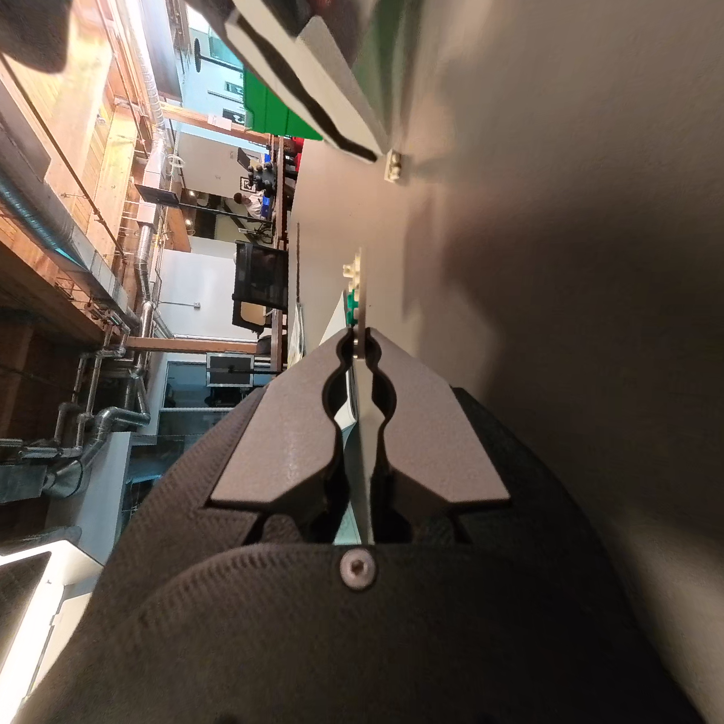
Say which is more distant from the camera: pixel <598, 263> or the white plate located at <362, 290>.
The white plate located at <362, 290> is farther.
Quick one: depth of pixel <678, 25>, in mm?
Estimated at 64 millimetres.
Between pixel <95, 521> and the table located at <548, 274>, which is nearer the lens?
The closer one is the table located at <548, 274>.
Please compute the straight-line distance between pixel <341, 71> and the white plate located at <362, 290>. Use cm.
Approximately 10.8 centimetres.
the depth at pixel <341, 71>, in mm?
The depth is 144 millimetres.
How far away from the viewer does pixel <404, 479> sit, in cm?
Around 6.9 centimetres.
